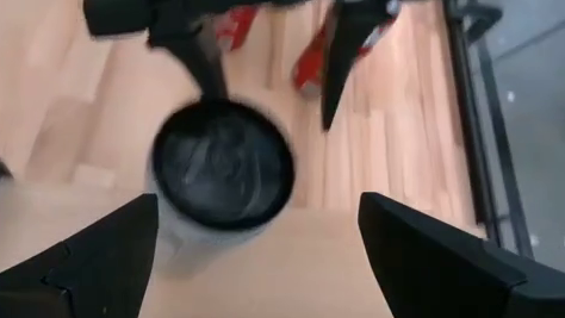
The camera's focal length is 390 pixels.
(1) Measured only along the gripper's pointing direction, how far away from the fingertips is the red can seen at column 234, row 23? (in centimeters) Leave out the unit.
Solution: 40.5
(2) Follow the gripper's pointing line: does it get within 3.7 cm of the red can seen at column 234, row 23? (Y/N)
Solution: Y.
